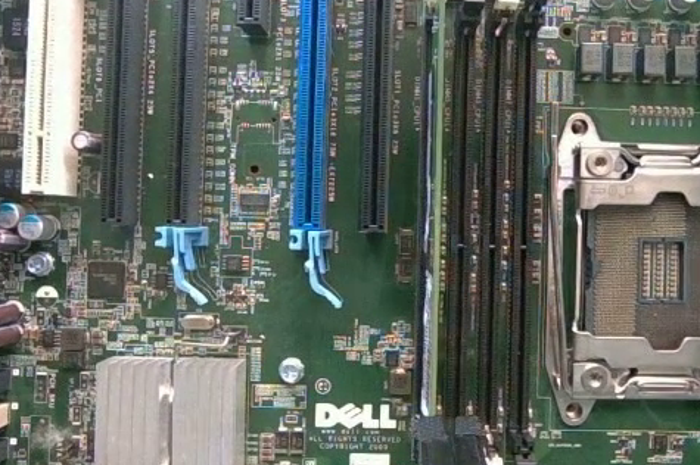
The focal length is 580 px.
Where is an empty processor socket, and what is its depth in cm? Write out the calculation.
Position in the image: (666, 265)
Endpoints: (657, 400), (668, 145)
Apparent size = sqrt((668 - 657)^2 + (400 - 145)^2) = 255 px
Real size: about 8.4 cm
Depth = focal length * real size / apparent size = 580 * 8.4 / 255 = 19.1 cm
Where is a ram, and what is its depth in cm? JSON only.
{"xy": [429, 227], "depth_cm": 18.9}
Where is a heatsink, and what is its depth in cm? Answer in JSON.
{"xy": [168, 427], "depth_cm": 18.2}
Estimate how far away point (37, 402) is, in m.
0.188
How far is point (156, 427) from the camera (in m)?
0.181
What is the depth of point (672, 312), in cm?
19.2
